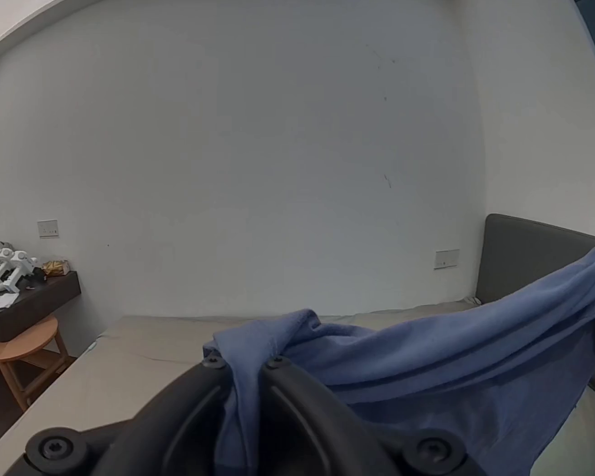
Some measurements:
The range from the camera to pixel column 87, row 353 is 75.6 cm.
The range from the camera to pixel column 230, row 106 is 100.0 cm.
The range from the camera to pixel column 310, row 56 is 99.9 cm.
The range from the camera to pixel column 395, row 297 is 127.8 cm.
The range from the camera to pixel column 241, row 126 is 102.4 cm.
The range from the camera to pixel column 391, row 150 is 113.1 cm.
